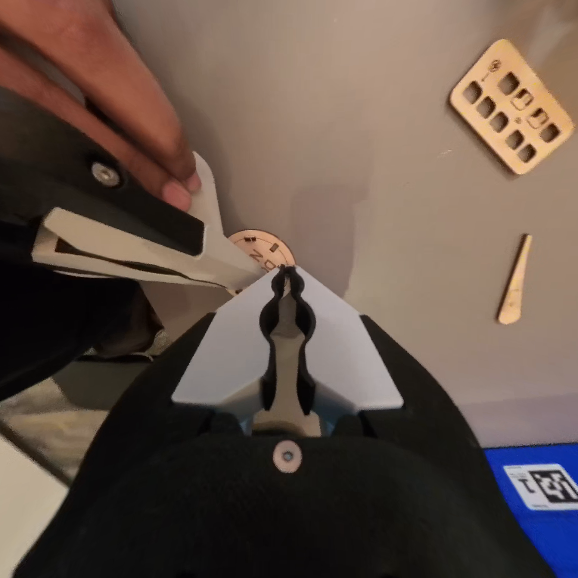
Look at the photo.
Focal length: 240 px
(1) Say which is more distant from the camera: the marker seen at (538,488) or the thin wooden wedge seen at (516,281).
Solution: the marker
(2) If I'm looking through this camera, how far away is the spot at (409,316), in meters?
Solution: 0.166 meters
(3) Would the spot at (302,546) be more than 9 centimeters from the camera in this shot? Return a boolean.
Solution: false
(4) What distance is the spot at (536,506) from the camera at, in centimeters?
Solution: 18.0 centimeters
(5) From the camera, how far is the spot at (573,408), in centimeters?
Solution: 19.0 centimeters
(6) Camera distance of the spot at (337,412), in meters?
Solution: 0.069 meters
